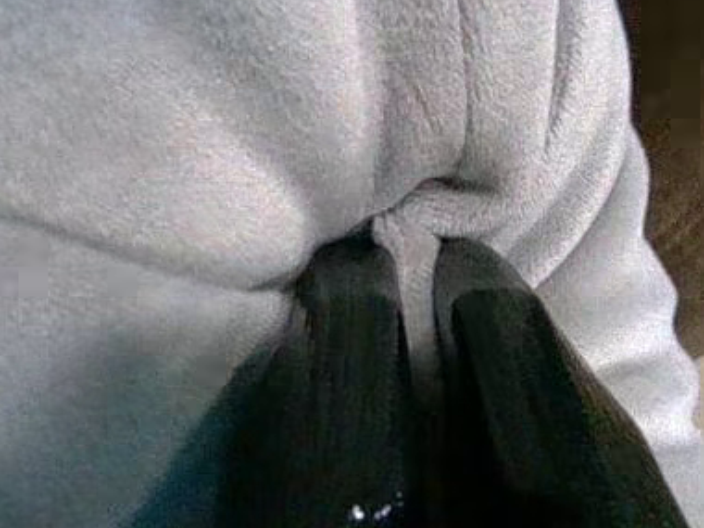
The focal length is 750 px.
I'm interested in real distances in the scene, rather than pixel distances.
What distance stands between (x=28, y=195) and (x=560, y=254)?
7.6 centimetres

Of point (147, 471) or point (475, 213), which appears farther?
point (475, 213)

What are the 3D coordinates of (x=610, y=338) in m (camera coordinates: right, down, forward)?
(0.045, 0.013, 0.130)

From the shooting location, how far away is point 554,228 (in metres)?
0.108

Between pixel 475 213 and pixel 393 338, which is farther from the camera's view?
pixel 475 213

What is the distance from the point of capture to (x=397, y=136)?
8.6 cm

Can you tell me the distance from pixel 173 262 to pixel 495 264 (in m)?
0.037

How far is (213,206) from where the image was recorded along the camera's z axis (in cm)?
7.7

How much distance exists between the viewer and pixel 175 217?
0.076 metres

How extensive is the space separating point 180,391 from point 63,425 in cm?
1.2

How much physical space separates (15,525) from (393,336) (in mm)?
42

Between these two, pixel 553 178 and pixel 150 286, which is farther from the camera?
pixel 553 178

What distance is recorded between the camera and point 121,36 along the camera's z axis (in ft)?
0.211

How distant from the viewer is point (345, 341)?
7.4 cm

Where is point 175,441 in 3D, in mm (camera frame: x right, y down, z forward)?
(-18, 18, 78)

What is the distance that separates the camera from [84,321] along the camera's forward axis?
77mm

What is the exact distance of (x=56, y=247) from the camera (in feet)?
0.245

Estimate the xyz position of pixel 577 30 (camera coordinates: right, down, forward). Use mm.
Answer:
(27, -28, 87)

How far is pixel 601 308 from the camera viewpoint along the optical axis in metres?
0.127
